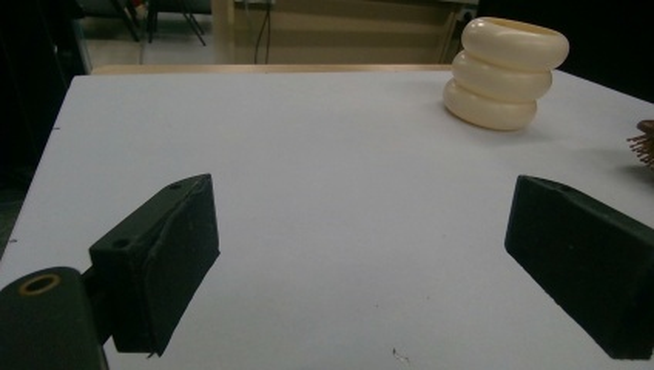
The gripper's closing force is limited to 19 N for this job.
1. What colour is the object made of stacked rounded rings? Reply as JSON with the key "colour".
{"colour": "cream"}
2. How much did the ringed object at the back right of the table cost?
Can't tell from the photo.
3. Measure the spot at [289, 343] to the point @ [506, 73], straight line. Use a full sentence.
As the crow flies, the spot at [289, 343] to the point @ [506, 73] is 32.7 cm.
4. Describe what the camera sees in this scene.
A white tabletop fills most of the view, with the two dark jaws of a gripper reaching in from the left and right. Near the back right of the table is a cream-coloured object made of stacked rounded rings, and part of a brown bristly object shows at the right edge. Behind the table are some dark furniture legs and a hanging cable.
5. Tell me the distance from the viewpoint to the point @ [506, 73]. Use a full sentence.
The range from the camera to the point @ [506, 73] is 33.3 cm.
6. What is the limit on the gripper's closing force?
19 N
